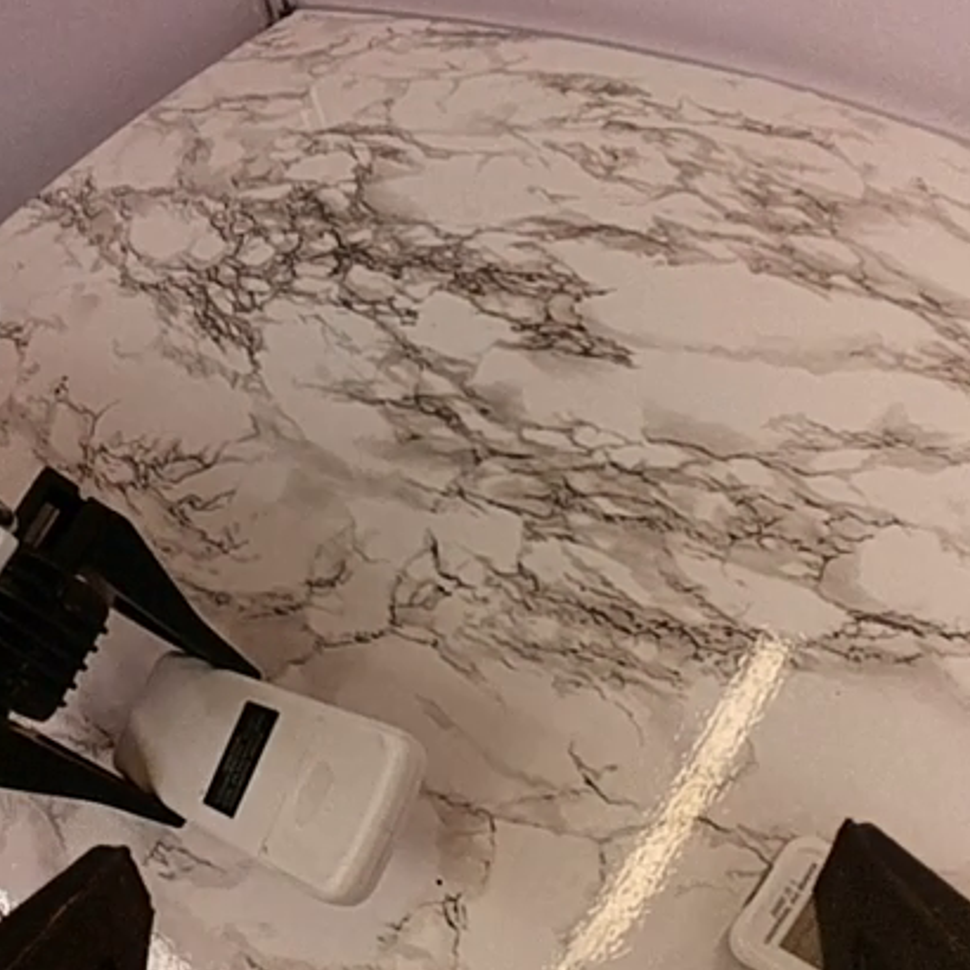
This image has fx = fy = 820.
If I jog the gripper right, will it be heading away from the white remote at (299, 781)?
1. No 2. Yes
=> 2. Yes
Could the fingertips reach the black label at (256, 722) only by traveling more than 10 centimeters in a straight line?
1. Yes 2. No
=> 1. Yes
Is 20 centimeters of forward travel enough to carry the fingertips beyond the point where they line up with the white remote?
1. No 2. Yes
=> 2. Yes
